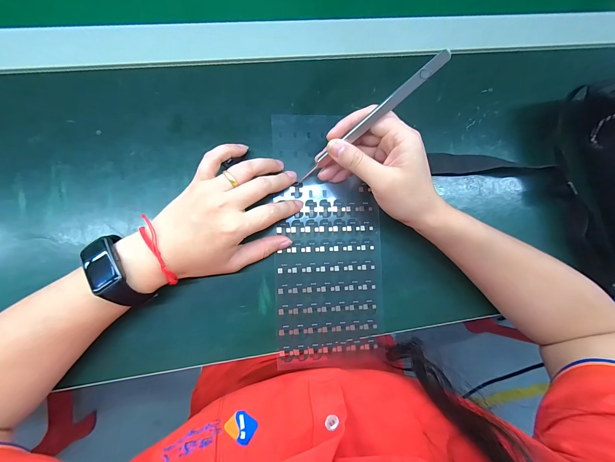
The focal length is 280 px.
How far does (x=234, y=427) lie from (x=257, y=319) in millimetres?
91

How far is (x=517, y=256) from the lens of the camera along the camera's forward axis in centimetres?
26.7

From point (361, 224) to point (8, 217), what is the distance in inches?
13.27

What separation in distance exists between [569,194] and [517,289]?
5.77 inches

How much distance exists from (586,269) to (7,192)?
60.1cm

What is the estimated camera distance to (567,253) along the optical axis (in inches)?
13.06

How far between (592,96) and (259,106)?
13.35 inches

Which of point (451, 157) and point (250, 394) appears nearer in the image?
point (250, 394)

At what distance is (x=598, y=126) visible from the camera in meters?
0.315

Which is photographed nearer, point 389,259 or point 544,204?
point 389,259

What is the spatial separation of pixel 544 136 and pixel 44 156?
0.528 meters

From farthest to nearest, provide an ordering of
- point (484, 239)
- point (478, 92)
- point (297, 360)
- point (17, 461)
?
point (478, 92)
point (297, 360)
point (484, 239)
point (17, 461)

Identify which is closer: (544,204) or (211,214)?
(211,214)

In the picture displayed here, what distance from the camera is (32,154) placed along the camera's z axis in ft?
0.889

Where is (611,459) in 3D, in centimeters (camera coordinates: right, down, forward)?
(18.9, 14.2, 17.6)

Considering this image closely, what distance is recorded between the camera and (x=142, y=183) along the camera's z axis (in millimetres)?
278

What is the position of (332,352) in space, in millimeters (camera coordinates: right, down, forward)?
(26, 126, 295)

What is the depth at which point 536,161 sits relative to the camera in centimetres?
33.4

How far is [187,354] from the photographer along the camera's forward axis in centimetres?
28.3

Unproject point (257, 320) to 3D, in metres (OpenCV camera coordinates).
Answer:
(-0.051, 0.091, 0.289)

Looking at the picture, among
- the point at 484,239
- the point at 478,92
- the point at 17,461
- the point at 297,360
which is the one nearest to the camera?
the point at 17,461

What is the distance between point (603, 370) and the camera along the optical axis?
0.739 feet

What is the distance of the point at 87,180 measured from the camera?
0.274m
